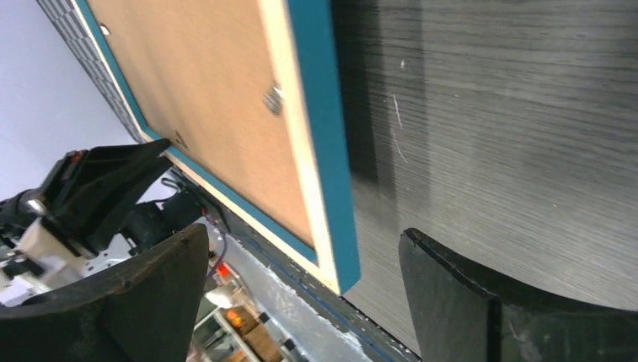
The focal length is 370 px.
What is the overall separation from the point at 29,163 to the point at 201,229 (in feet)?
2.69

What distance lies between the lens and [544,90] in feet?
0.39

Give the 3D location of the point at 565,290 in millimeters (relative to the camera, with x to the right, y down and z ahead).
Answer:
(108, 48, 160)

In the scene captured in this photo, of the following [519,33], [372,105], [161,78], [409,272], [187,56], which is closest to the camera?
[519,33]

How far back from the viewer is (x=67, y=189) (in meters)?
0.32

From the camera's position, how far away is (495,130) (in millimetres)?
140

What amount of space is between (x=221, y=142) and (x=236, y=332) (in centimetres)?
462.3

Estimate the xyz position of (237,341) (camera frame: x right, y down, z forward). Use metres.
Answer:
(-0.988, 1.935, 4.318)

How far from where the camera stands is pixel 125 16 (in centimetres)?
30.6

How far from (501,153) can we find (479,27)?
0.05 meters

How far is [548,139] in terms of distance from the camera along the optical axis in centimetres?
12.7

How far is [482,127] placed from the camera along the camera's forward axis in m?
0.14

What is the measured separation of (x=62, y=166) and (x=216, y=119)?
19.1 centimetres

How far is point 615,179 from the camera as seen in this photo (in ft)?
0.39

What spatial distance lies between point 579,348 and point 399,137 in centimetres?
13.8

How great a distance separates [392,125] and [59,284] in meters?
0.28

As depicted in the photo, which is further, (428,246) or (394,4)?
(394,4)

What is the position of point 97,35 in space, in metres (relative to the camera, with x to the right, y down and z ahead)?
(-0.232, -0.153, 0.376)

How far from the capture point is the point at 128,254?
0.59 metres

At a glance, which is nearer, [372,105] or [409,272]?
[409,272]

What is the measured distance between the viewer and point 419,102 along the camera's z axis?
0.16 meters

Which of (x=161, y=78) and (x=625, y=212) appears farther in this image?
(x=161, y=78)

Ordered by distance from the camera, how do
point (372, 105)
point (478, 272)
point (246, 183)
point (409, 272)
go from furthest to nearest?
1. point (246, 183)
2. point (372, 105)
3. point (409, 272)
4. point (478, 272)
